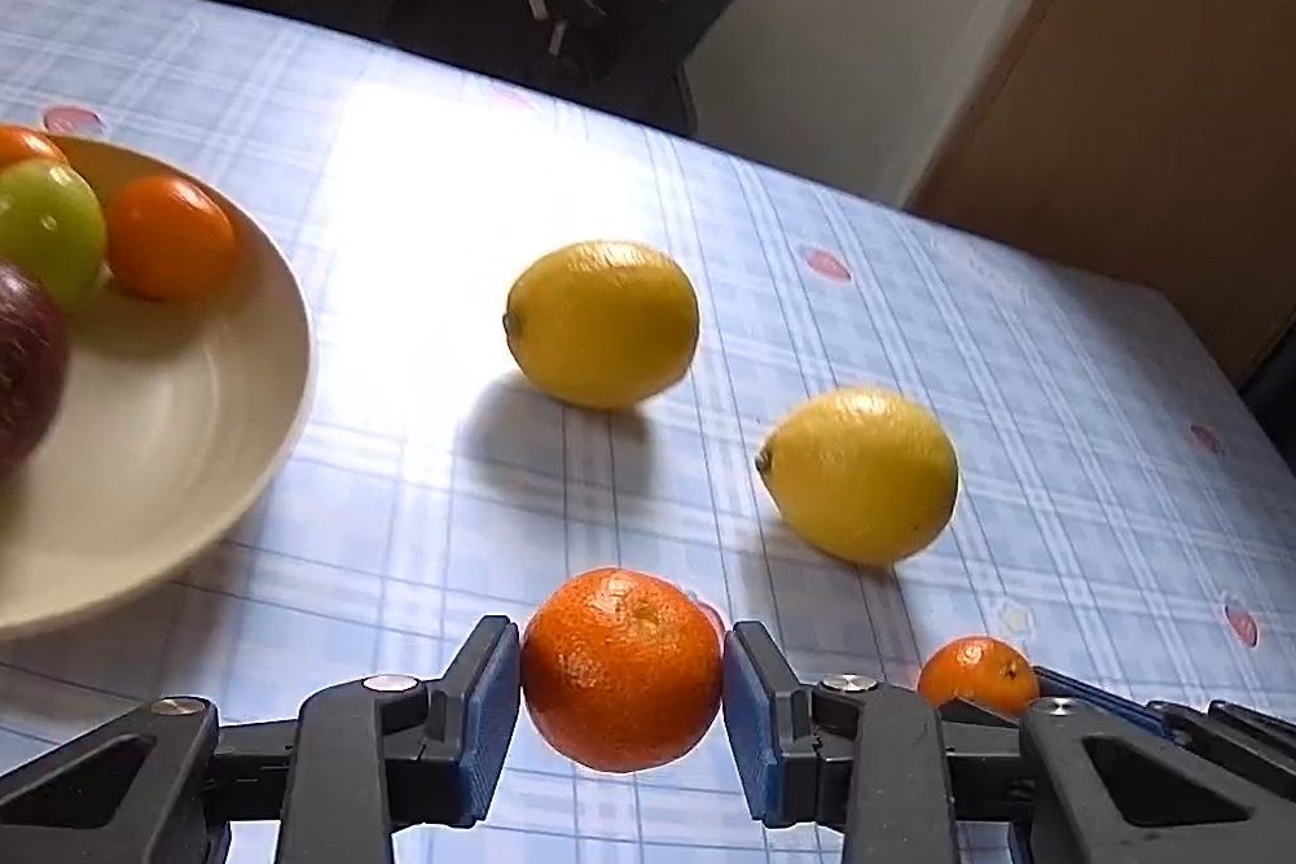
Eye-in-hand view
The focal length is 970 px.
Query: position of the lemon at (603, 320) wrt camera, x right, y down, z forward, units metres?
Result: (-0.004, -0.026, 0.287)
